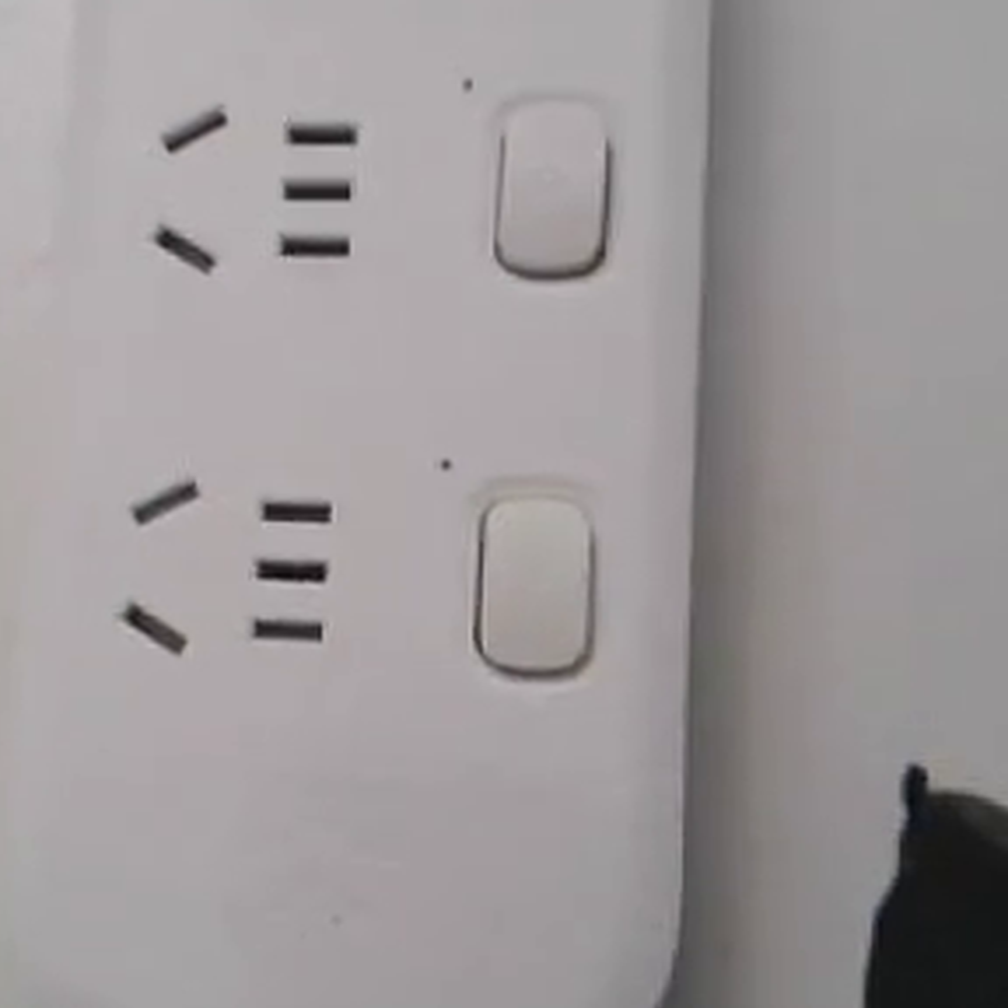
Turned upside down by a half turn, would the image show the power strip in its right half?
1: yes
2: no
1

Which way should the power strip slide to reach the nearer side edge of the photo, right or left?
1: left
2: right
1

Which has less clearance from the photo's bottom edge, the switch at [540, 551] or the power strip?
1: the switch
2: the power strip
2

